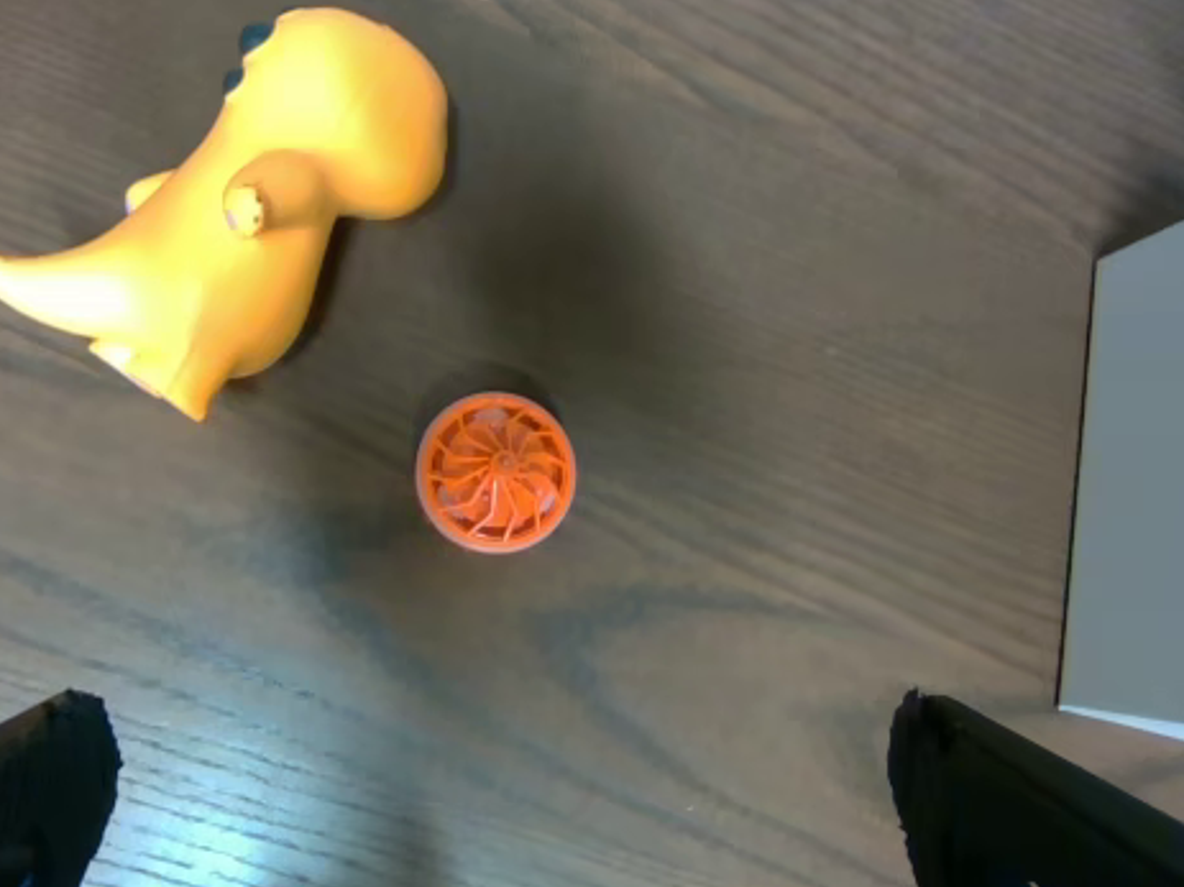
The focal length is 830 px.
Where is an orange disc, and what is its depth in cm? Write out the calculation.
Pixel: (497, 471)
Edges: (497, 392), (497, 553)
Size in the image = 553 − 392 = 161 px
Physical size ≈ 5.2 cm
Distance = focal length × physical size ÷ size in the image = 830 × 5.2 ÷ 161 = 26.8 cm
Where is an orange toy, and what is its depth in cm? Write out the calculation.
Pixel: (185, 292)
Edges: (84, 335), (426, 62)
Size in the image = √((426 − 84)² + (335 − 62)²) = 438 px
Physical size ≈ 13.0 cm
Distance = focal length × physical size ÷ size in the image = 830 × 13.0 ÷ 438 = 24.6 cm
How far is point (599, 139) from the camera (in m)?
0.318
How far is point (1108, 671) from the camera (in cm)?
28.6
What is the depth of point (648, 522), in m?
0.295
